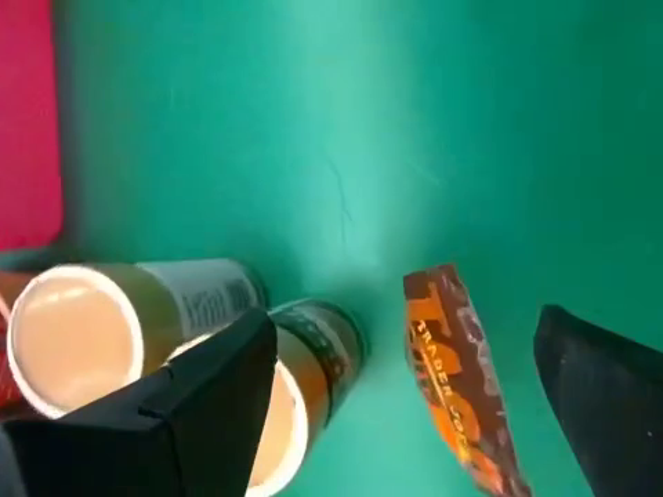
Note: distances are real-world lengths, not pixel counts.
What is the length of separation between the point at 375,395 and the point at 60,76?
0.859 feet

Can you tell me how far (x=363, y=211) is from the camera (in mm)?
230

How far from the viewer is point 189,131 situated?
25.6 centimetres

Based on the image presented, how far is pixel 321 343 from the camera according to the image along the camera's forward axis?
16.0cm

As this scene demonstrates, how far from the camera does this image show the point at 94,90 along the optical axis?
0.272 m

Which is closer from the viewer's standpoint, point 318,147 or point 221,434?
point 221,434

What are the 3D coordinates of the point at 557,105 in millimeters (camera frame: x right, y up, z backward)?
(108, 68, -206)

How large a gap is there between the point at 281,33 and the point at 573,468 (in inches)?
10.45

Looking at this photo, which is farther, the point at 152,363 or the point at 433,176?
the point at 433,176

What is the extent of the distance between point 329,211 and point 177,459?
182 mm

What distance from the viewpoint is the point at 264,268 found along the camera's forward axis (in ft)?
0.805

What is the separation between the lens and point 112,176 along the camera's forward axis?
270 mm

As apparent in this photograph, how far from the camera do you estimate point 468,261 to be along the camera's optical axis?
0.217 meters

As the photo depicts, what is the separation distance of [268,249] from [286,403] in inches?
5.02

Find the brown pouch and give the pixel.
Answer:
(459,383)

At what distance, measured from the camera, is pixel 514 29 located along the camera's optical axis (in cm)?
21.1

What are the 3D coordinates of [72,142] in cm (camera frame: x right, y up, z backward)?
(-15.4, 6.3, -27.7)
